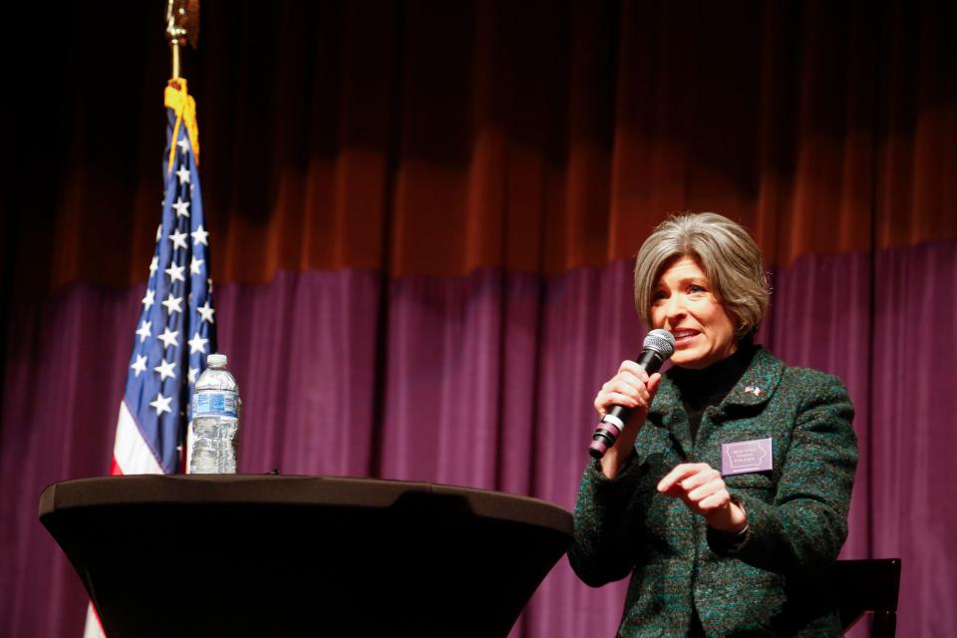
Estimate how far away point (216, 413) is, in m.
4.316
